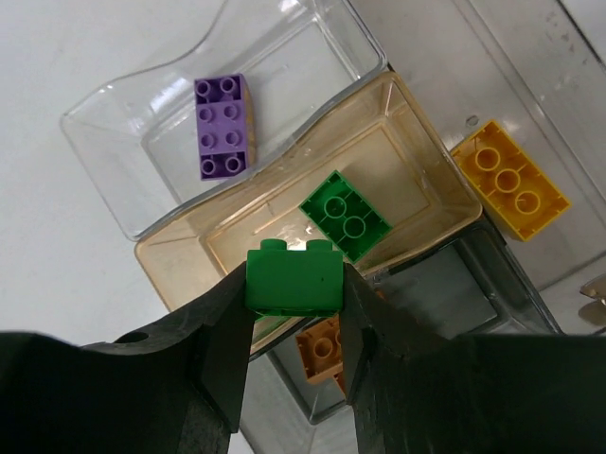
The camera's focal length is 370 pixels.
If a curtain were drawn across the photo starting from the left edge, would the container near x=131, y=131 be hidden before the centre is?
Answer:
yes
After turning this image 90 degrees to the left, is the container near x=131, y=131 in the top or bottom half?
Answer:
bottom
